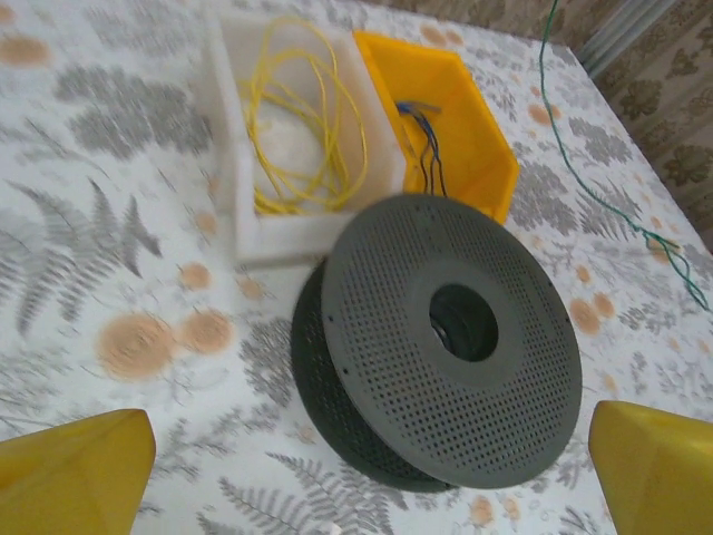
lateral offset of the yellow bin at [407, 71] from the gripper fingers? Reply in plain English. Lining my fingers up with the yellow bin at [407, 71] takes a sideways move of 1.6 inches to the right.
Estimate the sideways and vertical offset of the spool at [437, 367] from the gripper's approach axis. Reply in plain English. Aligning the claw with the spool at [437, 367] in the end effector's frame takes 1.7 inches to the right and 3.7 inches down.
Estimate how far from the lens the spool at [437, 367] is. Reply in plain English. Along the camera's viewing axis, the spool at [437, 367] is 10.1 inches out.
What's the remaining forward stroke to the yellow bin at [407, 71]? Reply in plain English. For the fingertips to be even with the yellow bin at [407, 71], the arm must advance 15.0 inches.
